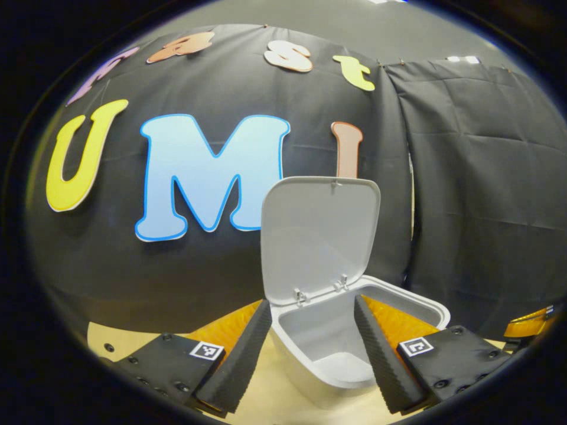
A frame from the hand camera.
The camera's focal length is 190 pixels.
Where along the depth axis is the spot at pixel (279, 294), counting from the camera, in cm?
26.0 cm
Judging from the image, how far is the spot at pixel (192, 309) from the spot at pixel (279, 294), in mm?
354 mm
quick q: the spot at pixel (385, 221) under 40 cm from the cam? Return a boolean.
False
